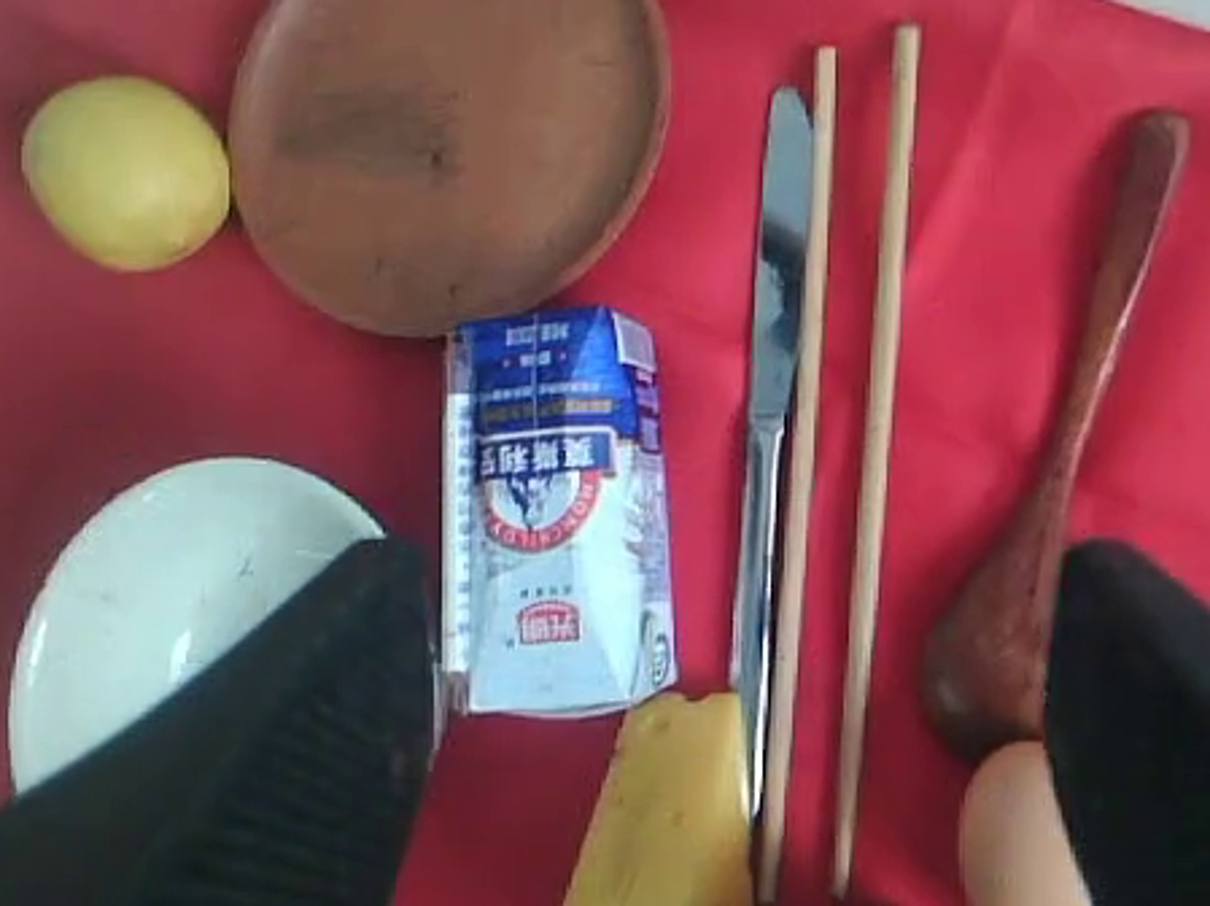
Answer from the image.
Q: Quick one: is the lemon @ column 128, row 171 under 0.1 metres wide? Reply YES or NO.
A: YES
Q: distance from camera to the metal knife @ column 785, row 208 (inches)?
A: 15.2 inches
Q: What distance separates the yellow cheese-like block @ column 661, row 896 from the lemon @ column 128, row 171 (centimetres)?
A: 25.6 centimetres
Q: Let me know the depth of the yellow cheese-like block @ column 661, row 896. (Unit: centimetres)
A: 31.9 centimetres
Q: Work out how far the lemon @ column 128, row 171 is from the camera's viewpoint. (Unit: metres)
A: 0.401 metres
